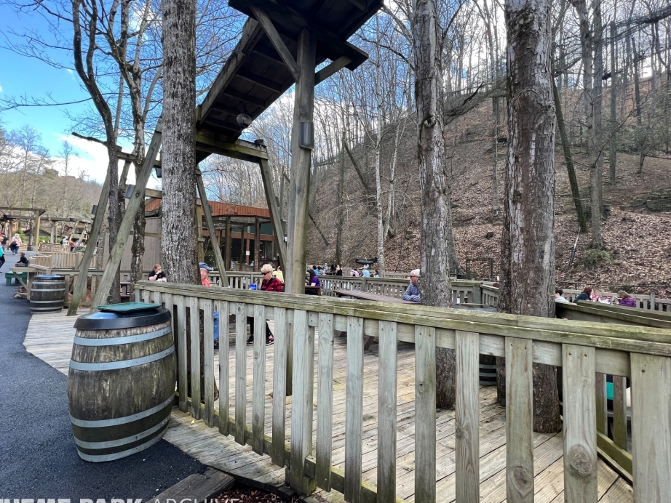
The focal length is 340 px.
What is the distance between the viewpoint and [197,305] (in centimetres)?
252

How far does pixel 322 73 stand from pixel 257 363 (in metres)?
2.78

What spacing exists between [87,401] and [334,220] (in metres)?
26.1

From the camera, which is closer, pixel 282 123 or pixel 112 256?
pixel 112 256

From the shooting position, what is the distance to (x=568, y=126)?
22.6 m

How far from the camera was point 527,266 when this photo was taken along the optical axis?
2670 millimetres

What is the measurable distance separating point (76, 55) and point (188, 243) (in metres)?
6.53

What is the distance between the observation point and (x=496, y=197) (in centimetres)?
1894

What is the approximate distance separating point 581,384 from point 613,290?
1276 centimetres

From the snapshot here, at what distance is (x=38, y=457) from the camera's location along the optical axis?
7.18ft

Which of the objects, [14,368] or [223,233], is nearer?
[14,368]

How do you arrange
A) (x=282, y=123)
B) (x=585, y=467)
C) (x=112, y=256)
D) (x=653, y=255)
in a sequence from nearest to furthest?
(x=585, y=467) → (x=112, y=256) → (x=653, y=255) → (x=282, y=123)

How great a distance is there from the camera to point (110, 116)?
787cm

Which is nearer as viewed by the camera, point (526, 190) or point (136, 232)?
point (526, 190)

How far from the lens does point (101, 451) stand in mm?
2114

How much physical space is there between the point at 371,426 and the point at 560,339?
1855 millimetres

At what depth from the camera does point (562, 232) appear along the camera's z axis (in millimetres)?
15088

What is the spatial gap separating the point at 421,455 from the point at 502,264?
6.53 feet

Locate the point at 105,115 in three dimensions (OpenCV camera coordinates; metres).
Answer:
(-5.25, -3.11, 7.67)

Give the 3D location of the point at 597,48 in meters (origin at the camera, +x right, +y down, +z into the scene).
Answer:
(10.28, -7.97, 13.50)

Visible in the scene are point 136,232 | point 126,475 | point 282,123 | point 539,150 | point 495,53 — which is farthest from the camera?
point 282,123

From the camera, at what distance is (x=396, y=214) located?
75.9 feet

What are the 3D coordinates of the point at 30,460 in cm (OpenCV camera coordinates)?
(-196, 135, 215)
